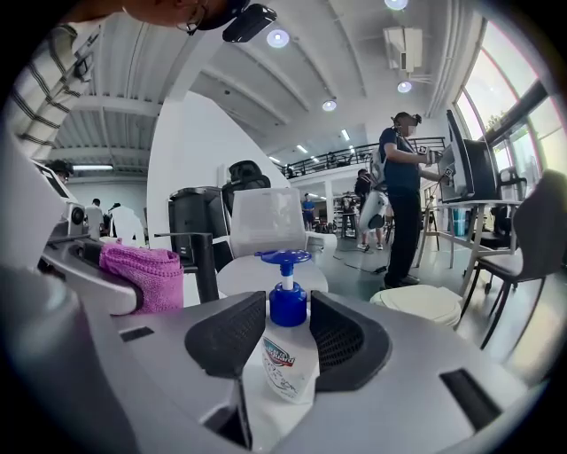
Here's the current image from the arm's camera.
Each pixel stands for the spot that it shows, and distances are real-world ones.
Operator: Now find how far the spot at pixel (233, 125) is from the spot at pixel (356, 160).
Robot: 4.615m.
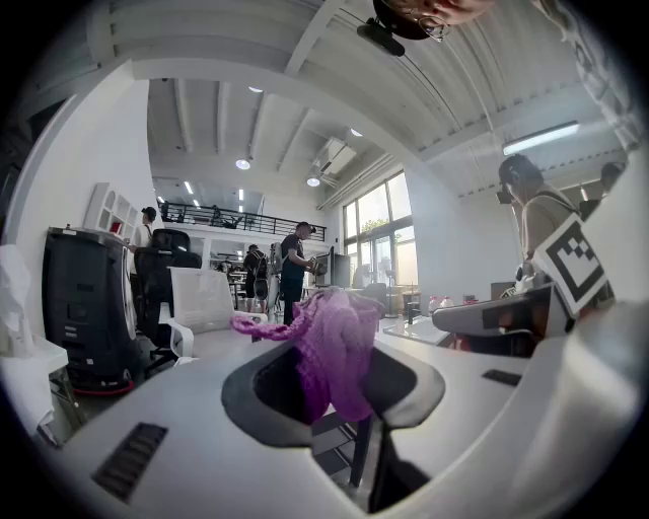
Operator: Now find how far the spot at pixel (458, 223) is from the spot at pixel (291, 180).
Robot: 6.444m.
